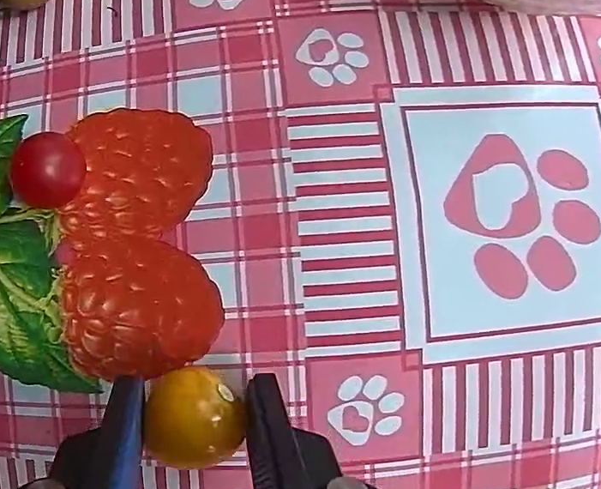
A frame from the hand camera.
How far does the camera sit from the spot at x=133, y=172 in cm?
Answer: around 13.9 cm
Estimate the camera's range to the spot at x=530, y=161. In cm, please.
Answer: around 13.9 cm
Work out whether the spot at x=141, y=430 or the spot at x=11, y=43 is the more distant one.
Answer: the spot at x=11, y=43
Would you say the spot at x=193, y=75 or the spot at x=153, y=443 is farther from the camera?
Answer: the spot at x=193, y=75
